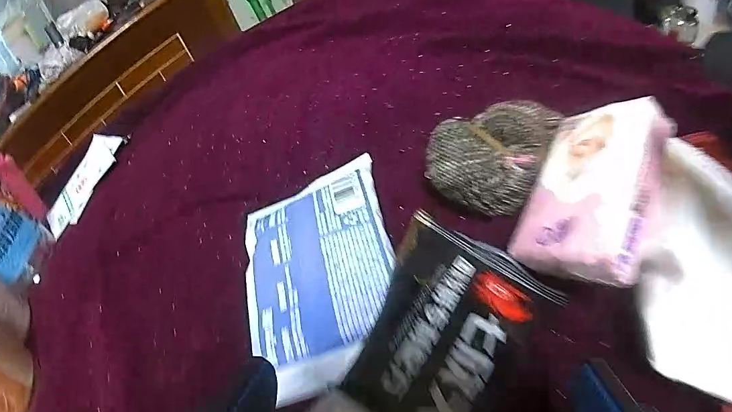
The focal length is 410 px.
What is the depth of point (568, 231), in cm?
14.7
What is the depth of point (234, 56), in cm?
43.6
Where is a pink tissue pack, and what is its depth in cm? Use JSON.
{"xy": [592, 200], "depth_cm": 14.2}
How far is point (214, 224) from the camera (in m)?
0.254
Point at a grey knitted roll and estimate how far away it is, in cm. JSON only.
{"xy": [491, 166], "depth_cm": 18.2}
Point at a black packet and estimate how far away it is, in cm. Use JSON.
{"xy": [445, 355], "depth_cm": 12.4}
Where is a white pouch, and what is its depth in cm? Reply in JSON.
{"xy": [726, 293], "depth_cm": 11.7}
